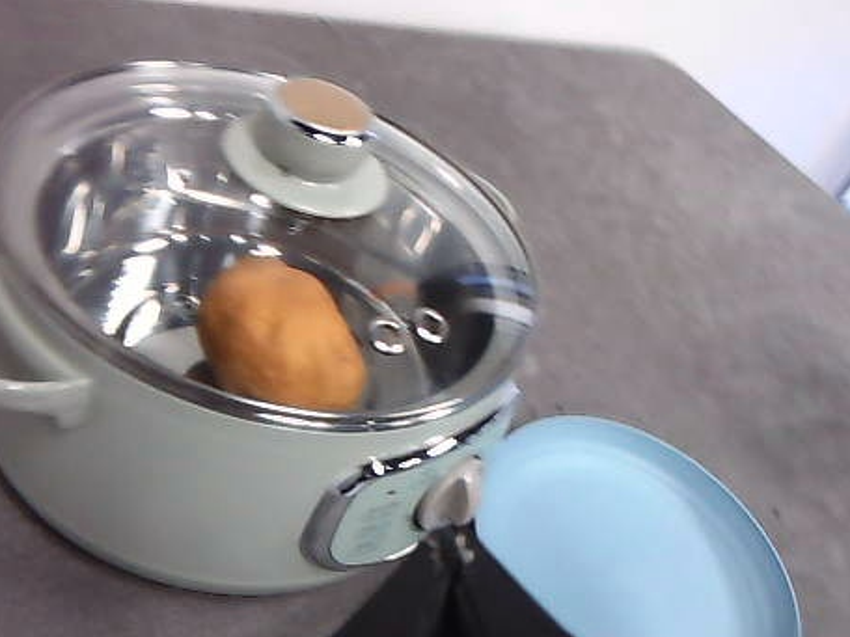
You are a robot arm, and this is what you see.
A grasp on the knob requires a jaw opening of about 5.8 cm.
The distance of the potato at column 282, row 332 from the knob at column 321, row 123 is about 9.2 cm.
